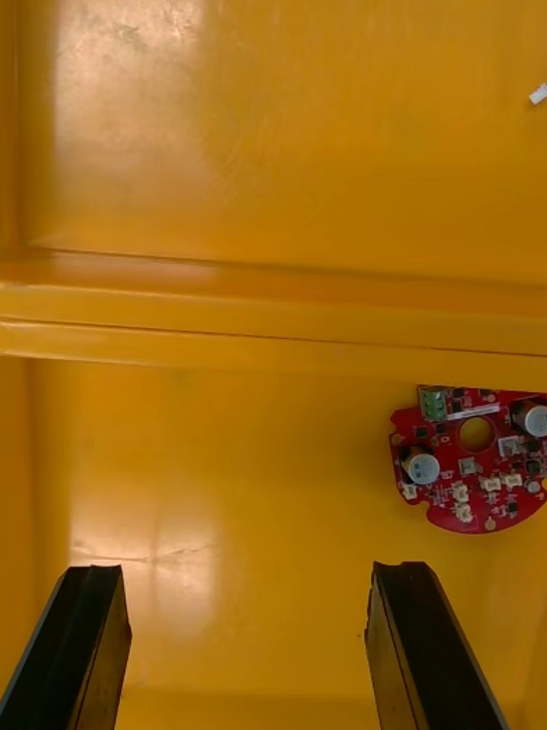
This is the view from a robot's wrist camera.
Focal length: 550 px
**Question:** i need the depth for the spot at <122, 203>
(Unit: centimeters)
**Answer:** Maybe 26 cm.

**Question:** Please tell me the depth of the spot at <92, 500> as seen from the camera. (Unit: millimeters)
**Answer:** It's 308 mm away.

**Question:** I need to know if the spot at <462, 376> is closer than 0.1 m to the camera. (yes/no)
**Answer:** No

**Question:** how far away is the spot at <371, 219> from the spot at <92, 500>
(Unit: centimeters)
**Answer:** ~21 cm

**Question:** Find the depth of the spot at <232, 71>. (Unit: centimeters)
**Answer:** Approximately 24 cm.

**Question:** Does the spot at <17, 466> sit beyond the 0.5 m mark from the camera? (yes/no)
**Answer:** No

